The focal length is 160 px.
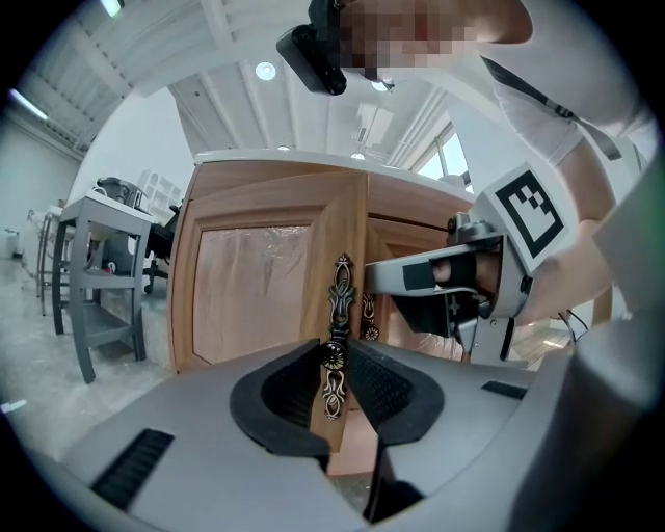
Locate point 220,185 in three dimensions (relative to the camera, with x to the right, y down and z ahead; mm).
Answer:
(-198, -141, 223)

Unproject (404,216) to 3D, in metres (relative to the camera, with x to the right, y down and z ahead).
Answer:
(0.122, -0.083, 0.247)

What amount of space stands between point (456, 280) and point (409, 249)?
13.0 cm

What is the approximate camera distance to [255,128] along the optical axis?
16.941 feet

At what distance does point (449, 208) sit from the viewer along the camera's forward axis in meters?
0.255

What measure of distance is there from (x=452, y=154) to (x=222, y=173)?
5419 mm

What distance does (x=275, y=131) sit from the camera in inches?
214.71

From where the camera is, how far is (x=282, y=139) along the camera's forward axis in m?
5.944

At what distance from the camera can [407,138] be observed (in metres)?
4.099

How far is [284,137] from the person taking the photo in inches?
229.29

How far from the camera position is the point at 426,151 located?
4168 mm

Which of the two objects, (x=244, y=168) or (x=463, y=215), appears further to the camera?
(x=244, y=168)

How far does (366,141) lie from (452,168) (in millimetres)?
3309

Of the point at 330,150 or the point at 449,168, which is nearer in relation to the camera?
the point at 449,168

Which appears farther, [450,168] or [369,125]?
[369,125]

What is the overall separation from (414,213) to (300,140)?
813.9 centimetres

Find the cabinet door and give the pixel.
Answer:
(249, 287)

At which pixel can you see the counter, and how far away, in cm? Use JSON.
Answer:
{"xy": [270, 157], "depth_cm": 23.3}

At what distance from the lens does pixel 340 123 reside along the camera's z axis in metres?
4.901
